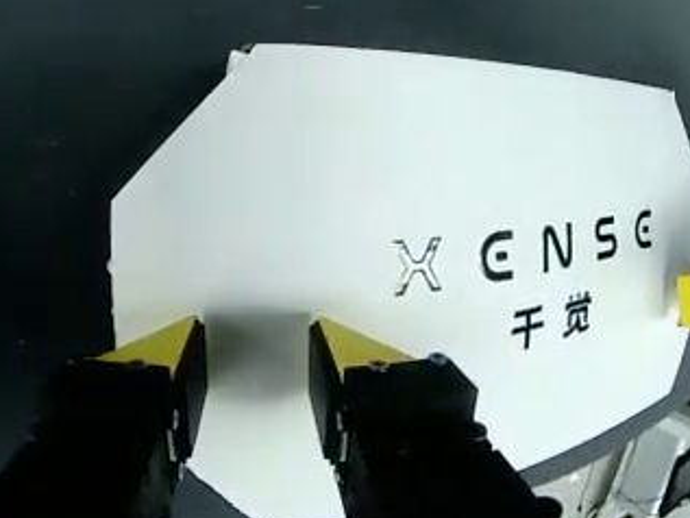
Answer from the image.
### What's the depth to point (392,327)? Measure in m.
0.125 m

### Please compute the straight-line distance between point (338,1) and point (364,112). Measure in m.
0.065 m

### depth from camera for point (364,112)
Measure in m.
0.116 m

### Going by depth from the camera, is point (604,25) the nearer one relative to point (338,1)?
no

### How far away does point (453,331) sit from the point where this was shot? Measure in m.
0.131 m

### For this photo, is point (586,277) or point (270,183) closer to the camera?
point (270,183)

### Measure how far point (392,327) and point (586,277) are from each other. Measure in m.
0.076 m

